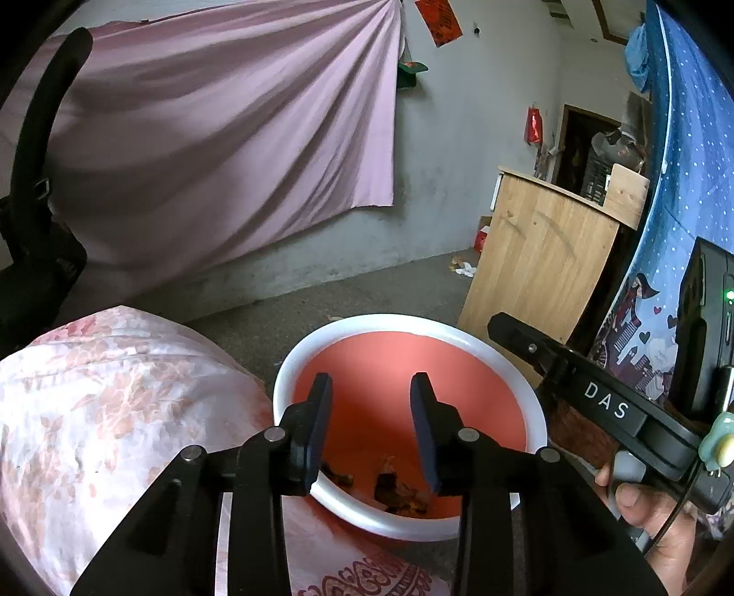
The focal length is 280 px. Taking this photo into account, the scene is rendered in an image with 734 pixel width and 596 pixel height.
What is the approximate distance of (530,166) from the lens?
242.2cm

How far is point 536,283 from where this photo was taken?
756 millimetres

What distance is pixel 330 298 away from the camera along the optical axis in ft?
4.307

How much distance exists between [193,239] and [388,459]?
884 millimetres

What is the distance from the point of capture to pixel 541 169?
2684 millimetres

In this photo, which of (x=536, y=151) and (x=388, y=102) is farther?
(x=536, y=151)

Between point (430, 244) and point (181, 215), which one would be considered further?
point (430, 244)

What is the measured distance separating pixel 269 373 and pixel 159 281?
0.515 meters

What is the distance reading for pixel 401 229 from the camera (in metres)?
1.571

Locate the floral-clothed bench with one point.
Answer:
(114, 413)

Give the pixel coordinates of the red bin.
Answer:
(514, 367)

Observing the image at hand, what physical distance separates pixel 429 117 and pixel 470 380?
147.5cm

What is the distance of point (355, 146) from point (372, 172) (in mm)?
151

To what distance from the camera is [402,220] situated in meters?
1.540

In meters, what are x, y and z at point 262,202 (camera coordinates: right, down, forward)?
(-0.377, -0.384, 0.907)

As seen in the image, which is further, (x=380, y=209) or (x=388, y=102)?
(x=380, y=209)

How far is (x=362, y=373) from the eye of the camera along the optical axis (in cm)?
35.9

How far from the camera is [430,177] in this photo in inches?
59.61

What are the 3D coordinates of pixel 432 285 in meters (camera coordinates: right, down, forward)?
(0.366, -0.137, 1.585)
